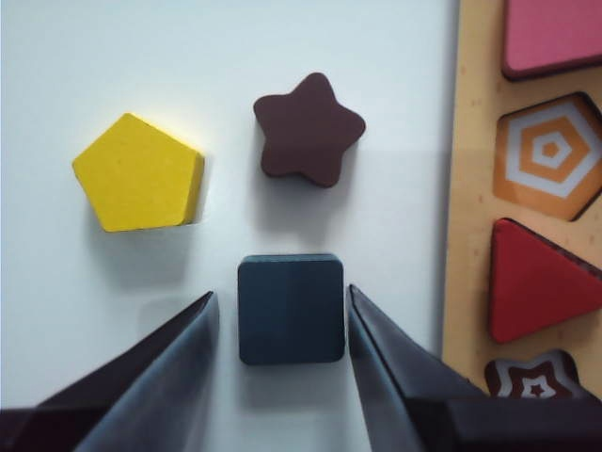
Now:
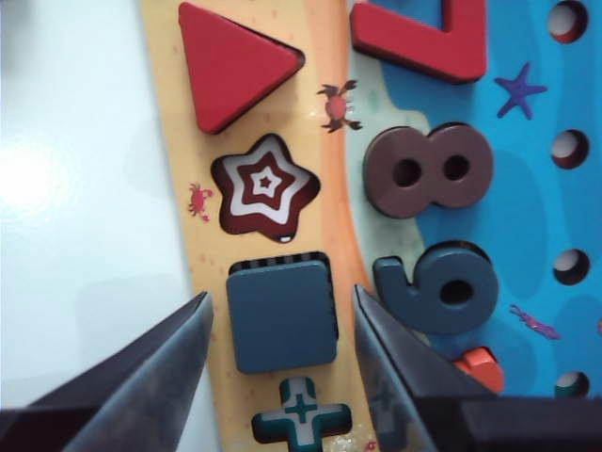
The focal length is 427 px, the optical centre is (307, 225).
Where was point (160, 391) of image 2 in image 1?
on the gripper
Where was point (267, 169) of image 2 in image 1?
[542, 377]
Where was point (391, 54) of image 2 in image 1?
out of view
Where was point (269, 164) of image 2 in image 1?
[546, 373]
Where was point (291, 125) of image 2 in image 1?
[586, 347]
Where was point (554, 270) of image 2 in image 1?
out of view
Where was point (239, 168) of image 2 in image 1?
[511, 369]
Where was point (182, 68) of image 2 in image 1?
[480, 271]
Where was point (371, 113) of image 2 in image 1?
out of view
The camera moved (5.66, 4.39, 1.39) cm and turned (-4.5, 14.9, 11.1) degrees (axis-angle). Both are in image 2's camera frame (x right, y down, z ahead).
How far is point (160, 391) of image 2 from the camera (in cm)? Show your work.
In image 1: it moves with the camera, so can't triangulate
Depth by eye ≈ 10.1 cm
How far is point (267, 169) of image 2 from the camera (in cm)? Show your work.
In image 1: (542, 377)
Lens distortion: small
Without the rotation = (542, 377) rotated by (4.5, -14.9, -11.1) degrees = (428, 295)
Shift in x = 428 − 267 = 161 px
Pixels from centre = 428 − 307 = 121 px
Depth = (focal length × move right − pixels from centre × move ahead) / shift = (427 × 5.66 − 121 × 1.39) / 161 = (2416.82 − 168.19) / 161 = 2248.63 / 161 = 14.0 cm
